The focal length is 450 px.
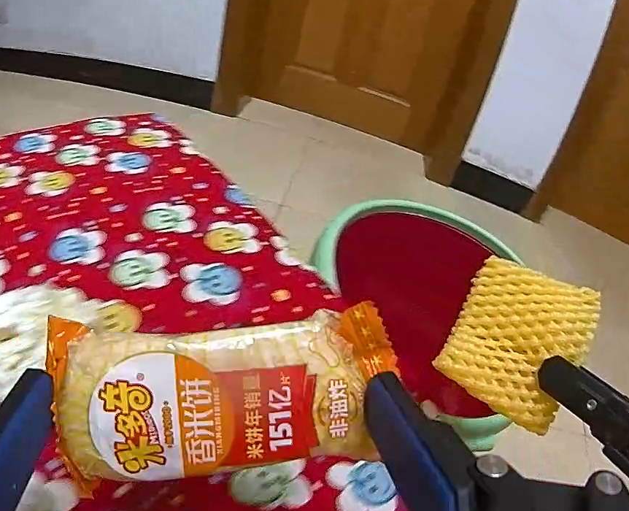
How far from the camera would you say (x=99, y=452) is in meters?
0.095

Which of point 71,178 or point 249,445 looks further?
point 71,178

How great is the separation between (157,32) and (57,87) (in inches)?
20.53

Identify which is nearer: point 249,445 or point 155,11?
point 249,445

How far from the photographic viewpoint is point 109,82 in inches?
65.68

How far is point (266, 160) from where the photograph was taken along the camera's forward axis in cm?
152.4

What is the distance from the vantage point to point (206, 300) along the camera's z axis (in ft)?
0.899

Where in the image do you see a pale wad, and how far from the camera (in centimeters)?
[16, 327], 16.6 centimeters

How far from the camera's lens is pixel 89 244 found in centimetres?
28.2

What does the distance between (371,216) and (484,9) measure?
1.368 meters

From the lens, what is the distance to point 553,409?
200 millimetres

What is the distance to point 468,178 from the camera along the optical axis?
1.688m

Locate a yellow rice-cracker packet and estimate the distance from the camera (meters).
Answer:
(213,404), 0.103 meters

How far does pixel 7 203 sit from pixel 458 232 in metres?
0.433

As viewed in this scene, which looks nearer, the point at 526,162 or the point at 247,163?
the point at 247,163

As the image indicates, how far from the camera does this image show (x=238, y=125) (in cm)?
166.3

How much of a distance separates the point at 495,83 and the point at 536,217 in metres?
0.595

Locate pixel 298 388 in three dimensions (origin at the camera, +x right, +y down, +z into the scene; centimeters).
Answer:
(-0.3, 3.4, 11.1)

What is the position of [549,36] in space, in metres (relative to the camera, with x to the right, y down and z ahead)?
(0.866, -0.734, 1.282)
